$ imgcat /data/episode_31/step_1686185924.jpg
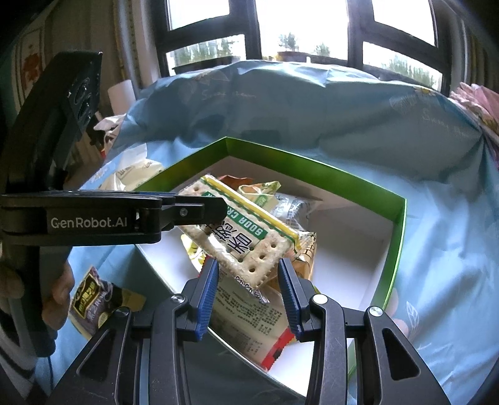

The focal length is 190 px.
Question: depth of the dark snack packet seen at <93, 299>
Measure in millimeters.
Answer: 156 mm

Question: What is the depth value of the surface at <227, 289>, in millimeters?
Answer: 138 mm

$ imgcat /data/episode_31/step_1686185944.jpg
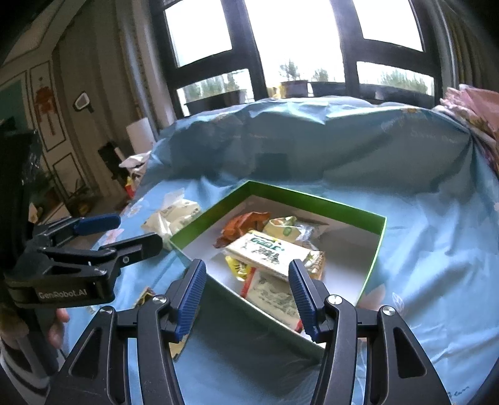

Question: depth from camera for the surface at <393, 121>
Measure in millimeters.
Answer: 355 mm

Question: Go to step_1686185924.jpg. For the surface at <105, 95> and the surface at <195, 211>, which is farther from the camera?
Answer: the surface at <105, 95>

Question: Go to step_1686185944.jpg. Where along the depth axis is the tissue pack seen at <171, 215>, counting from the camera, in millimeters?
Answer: 380 mm

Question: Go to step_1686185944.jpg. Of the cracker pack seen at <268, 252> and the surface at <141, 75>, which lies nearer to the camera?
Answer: the cracker pack seen at <268, 252>

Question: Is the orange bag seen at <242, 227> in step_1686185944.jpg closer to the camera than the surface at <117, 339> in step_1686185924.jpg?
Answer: no

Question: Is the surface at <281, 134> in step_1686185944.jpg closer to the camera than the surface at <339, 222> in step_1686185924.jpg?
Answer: no

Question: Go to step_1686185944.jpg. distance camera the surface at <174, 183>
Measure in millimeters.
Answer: 636 mm

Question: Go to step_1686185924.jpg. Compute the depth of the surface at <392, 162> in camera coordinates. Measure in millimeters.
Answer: 311 mm

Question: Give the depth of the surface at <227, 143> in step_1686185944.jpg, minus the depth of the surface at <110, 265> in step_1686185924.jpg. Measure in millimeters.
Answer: 362 mm

